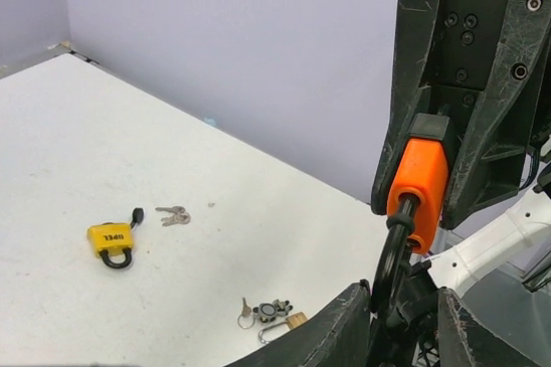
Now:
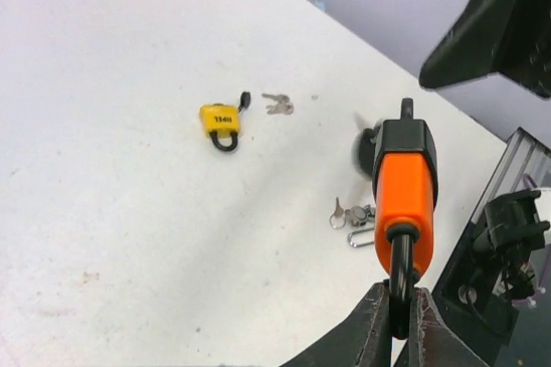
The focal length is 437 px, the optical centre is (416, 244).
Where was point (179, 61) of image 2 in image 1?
[62, 187]
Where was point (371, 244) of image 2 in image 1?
hidden
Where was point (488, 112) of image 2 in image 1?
hidden
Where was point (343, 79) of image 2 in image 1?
[239, 185]
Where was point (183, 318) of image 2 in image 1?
out of view
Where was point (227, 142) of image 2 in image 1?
[120, 259]
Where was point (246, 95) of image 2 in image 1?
[139, 210]
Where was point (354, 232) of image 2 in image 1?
[264, 329]
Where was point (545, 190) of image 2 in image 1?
[434, 258]
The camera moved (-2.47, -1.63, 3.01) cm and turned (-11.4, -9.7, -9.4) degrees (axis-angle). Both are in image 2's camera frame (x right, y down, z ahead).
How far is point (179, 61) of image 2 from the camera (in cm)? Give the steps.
Match in image 1: (62, 187)
Lens distortion: too large to triangulate
Depth ≈ 63.0 cm
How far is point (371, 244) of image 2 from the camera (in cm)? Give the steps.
Match in image 1: hidden, so can't triangulate
Depth ≈ 62.8 cm
